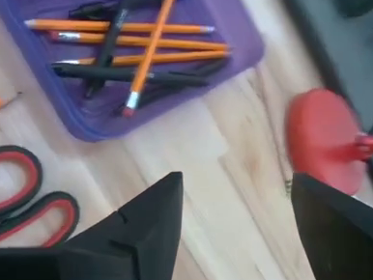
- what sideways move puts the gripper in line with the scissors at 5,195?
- About 13.8 cm to the left.
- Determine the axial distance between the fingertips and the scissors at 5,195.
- Still 7.1 cm.
